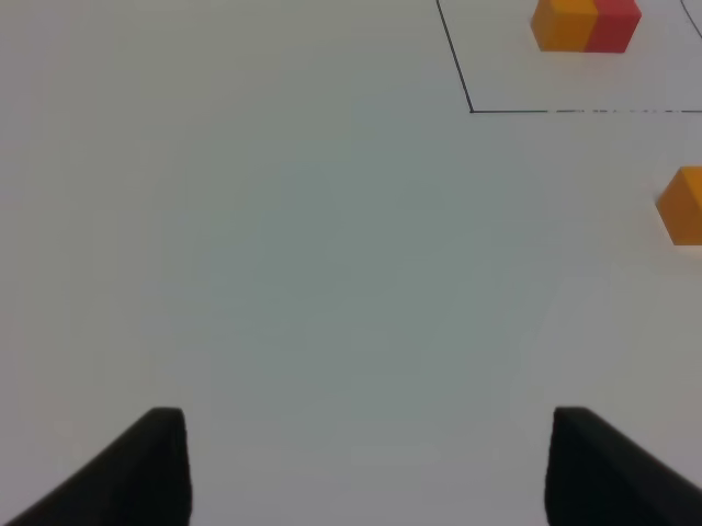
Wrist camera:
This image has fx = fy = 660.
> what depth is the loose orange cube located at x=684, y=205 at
The loose orange cube located at x=684, y=205 sits about 0.378 metres away.
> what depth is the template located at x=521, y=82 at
The template located at x=521, y=82 sits about 0.470 metres away.
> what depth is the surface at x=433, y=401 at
The surface at x=433, y=401 sits about 0.314 metres away.
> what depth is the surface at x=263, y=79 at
The surface at x=263, y=79 sits about 0.448 metres away.
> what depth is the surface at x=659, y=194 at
The surface at x=659, y=194 sits about 0.413 metres away.
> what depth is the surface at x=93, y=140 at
The surface at x=93, y=140 sits about 0.401 metres away.
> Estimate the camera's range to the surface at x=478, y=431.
Estimated at 0.307 metres.
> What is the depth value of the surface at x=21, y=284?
Estimated at 0.335 metres.
